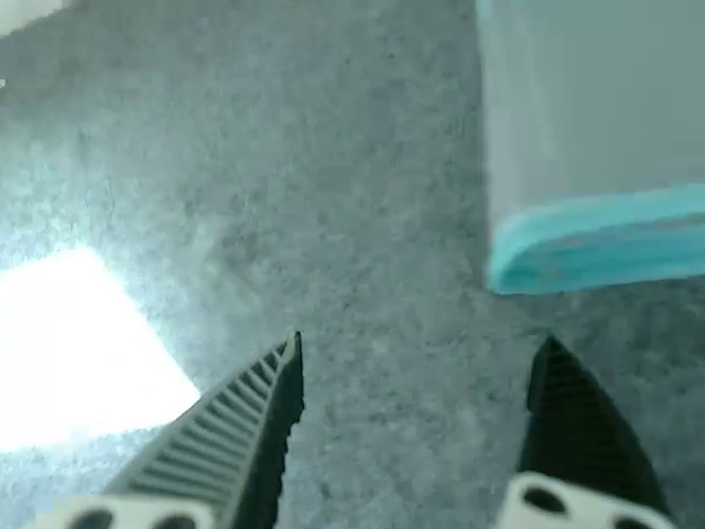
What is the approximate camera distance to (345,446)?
243mm

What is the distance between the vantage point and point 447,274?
0.789 feet

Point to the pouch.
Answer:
[584, 237]

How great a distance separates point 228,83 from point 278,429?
9.34 inches

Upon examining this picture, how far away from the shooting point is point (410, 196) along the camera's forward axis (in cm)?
24.9

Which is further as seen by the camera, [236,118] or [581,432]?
[236,118]

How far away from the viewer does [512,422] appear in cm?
22.8

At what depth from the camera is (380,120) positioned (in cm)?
26.8

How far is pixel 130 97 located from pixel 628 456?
0.30 meters

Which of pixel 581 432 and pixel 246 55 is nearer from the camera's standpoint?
pixel 581 432

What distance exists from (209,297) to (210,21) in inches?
6.41

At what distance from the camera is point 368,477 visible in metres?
0.24

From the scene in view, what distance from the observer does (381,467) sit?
23.9 centimetres

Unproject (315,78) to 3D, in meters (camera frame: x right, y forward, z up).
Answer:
(-0.016, 0.283, 0.102)

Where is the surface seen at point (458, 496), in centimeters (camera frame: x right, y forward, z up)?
(5.2, 23.1, -10.9)

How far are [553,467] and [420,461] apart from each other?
0.17m

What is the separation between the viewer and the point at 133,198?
28.2 cm

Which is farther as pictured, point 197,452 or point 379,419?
point 379,419
